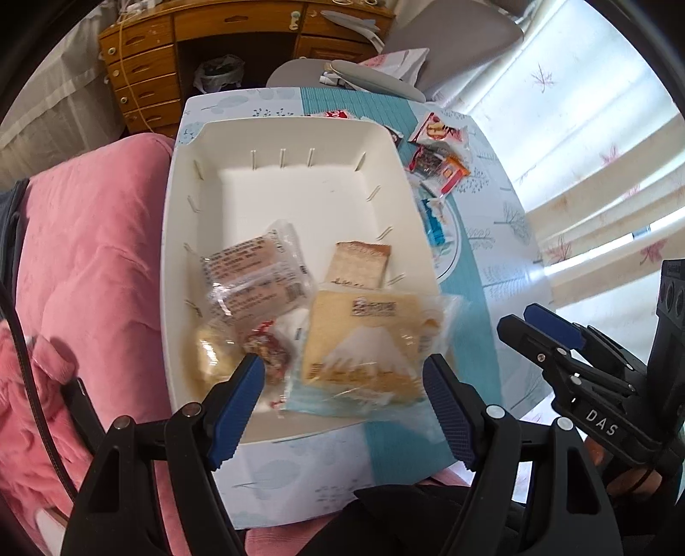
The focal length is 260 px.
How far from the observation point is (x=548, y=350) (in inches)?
4.51

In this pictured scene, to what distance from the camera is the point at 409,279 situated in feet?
0.925

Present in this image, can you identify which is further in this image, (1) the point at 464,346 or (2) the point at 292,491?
(1) the point at 464,346

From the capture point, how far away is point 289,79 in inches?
25.73

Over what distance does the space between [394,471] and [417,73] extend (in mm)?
868

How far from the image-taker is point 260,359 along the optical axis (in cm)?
10.9

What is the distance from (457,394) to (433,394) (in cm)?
1.8

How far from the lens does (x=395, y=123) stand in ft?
1.369

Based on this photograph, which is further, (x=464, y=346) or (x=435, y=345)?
(x=464, y=346)

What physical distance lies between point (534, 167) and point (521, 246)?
19.2 centimetres

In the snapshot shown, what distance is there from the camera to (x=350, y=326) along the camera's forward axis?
224 millimetres

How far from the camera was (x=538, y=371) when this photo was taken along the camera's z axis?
1.218 ft

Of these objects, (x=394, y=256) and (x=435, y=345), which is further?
(x=394, y=256)

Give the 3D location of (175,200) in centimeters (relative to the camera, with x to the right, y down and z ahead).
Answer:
(-16.0, -8.7, 20.8)

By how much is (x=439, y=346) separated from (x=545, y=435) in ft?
0.494

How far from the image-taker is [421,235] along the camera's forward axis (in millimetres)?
252

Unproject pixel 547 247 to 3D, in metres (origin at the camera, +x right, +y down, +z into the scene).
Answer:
(0.434, -0.090, 0.423)

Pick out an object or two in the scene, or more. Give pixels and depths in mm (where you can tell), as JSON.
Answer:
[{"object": "toast packet", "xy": [360, 265], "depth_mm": 297}, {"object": "white bin", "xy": [296, 124], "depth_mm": 261}, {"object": "small red-brown candy", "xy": [268, 351], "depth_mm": 241}, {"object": "clear-wrapped brown cake", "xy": [253, 274]}, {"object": "pale puffed snack", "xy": [210, 355], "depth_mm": 193}]
